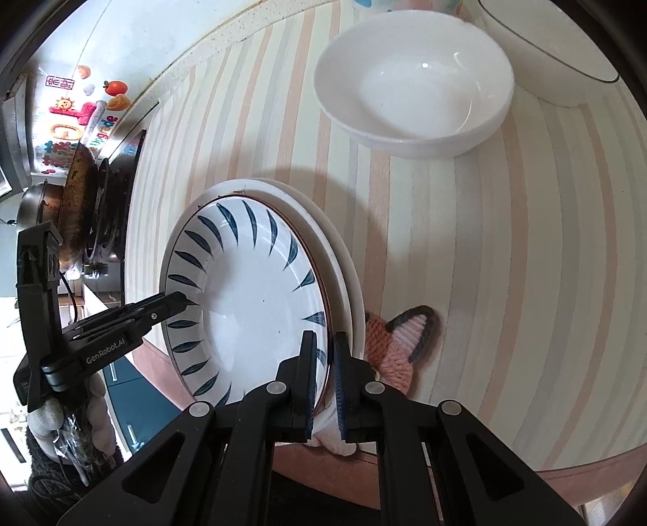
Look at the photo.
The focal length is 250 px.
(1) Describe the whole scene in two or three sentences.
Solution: A black gripper reaches over a table with a striped covering, where a stack of plates sits with a blue leaf-like pattern on the top one. White bowls stand at the far side of the table, and a knitted-looking item with a pointed ear shape lies by the plates. Another black gripper arm and a kitchen area with cookware are visible on the left.
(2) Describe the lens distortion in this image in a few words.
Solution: Strong wide-angle, fisheye-like curvature.
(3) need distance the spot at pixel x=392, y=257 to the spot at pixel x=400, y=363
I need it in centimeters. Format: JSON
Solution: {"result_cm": 7.0}
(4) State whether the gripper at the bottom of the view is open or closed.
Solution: Nearly closed, with a narrow gap.
